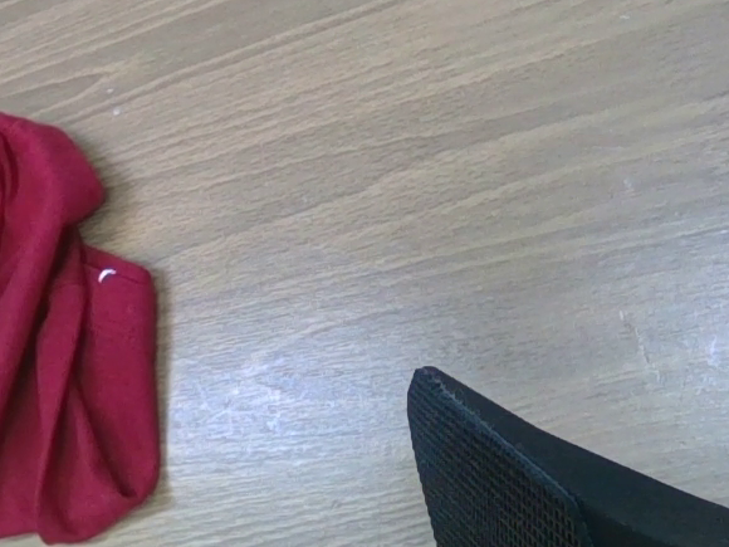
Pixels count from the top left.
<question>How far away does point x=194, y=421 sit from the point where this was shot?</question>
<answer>0.297 meters.</answer>
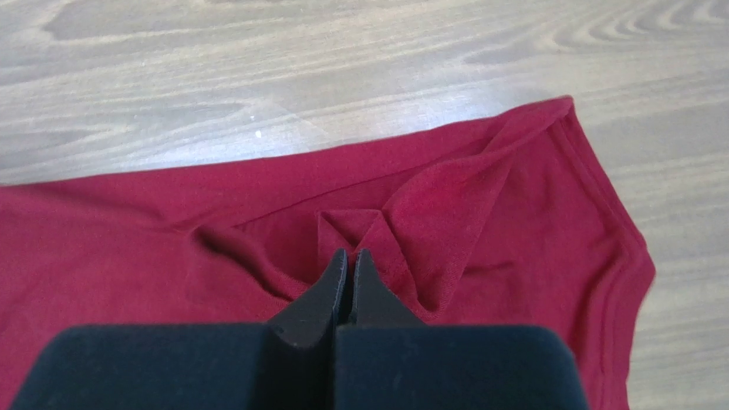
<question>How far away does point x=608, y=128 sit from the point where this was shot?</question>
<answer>0.243 meters.</answer>
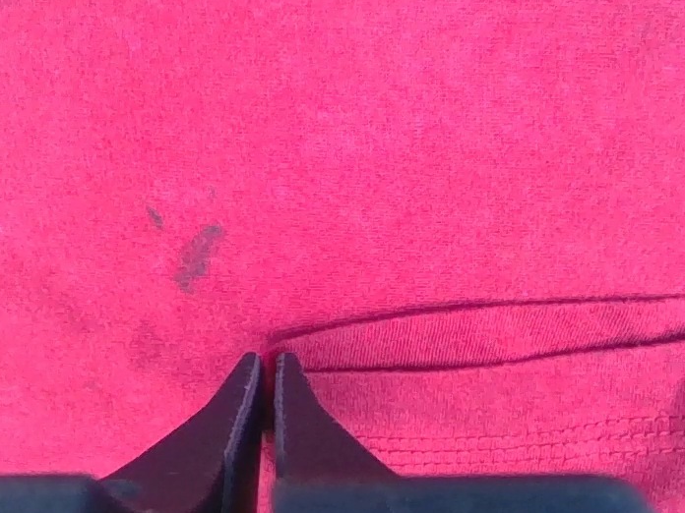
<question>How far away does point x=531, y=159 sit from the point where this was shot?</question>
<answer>0.144 meters.</answer>
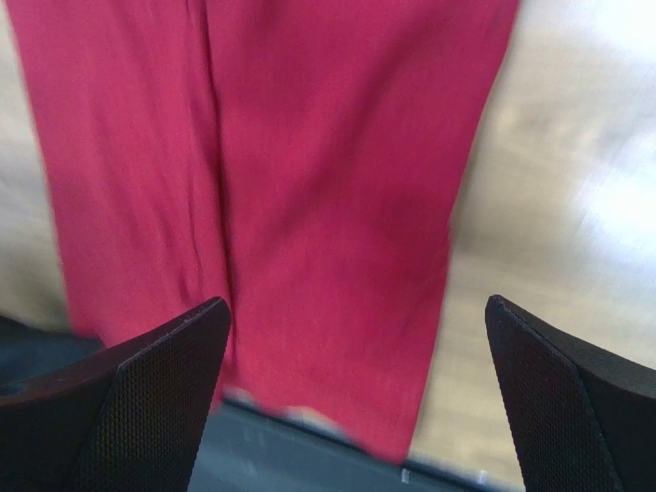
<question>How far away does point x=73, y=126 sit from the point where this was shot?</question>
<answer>0.243 meters.</answer>
